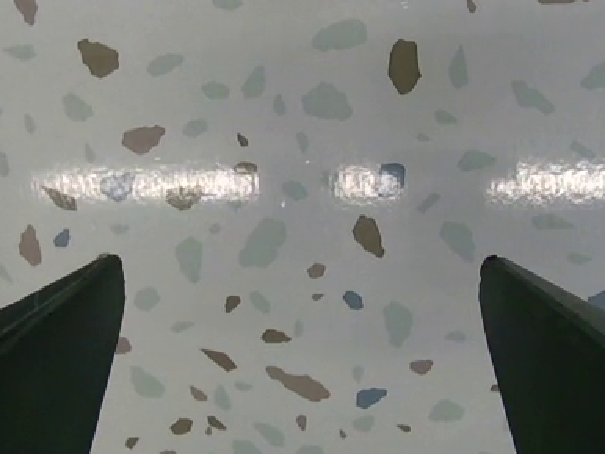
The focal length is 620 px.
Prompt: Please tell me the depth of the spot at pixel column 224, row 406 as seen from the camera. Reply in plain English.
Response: Seen from the camera, the spot at pixel column 224, row 406 lies at a depth of 30.6 centimeters.

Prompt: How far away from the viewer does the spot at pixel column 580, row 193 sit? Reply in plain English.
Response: The camera's distance to the spot at pixel column 580, row 193 comes out to 23.6 centimeters.

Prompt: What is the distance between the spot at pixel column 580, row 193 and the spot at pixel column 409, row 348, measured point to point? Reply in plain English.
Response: The distance of the spot at pixel column 580, row 193 from the spot at pixel column 409, row 348 is about 9.7 centimeters.

